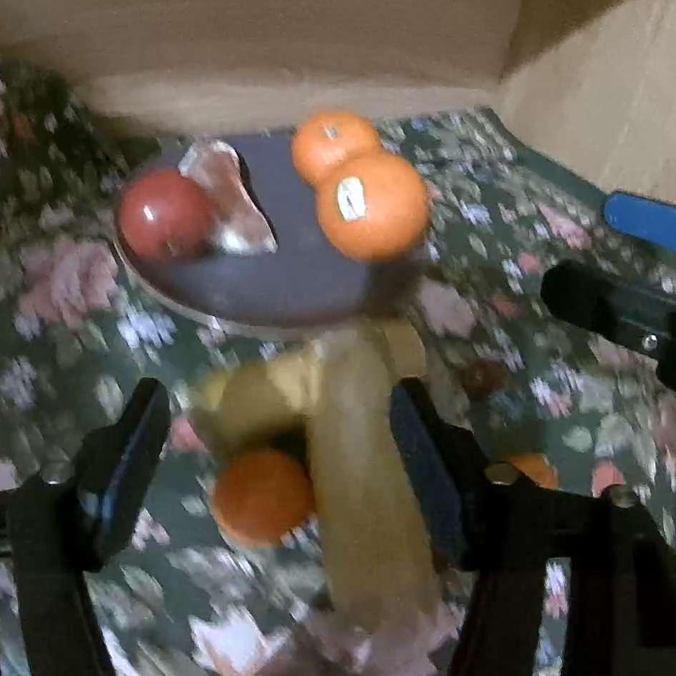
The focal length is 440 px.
(1) Would the red round fruit at (163, 211) turn out narrow enough for fingers spreading to 0.08 meters?
Options: No | Yes
Solution: Yes
(2) Does the red round fruit at (163, 211) need to be pushed right or left to be horizontally centred in the photo?
Options: left | right
Solution: right
